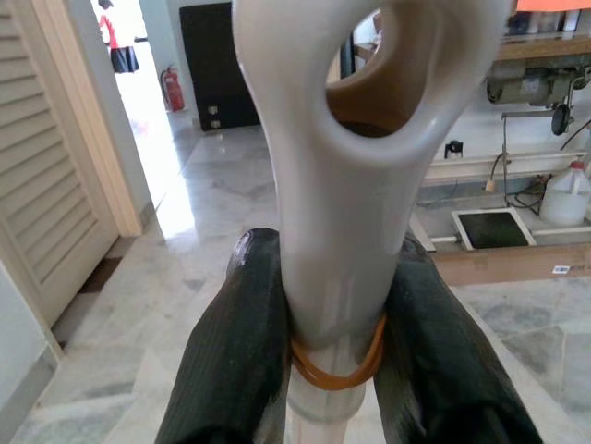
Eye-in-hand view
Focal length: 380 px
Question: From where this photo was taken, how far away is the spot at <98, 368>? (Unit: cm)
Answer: 108.5

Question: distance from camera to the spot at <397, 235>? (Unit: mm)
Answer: 61

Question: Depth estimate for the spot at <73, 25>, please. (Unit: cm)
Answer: 133.7

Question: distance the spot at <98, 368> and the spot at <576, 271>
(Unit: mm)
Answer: 1551

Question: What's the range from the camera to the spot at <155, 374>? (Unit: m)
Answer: 1.054

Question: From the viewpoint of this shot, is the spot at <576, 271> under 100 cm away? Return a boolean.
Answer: false

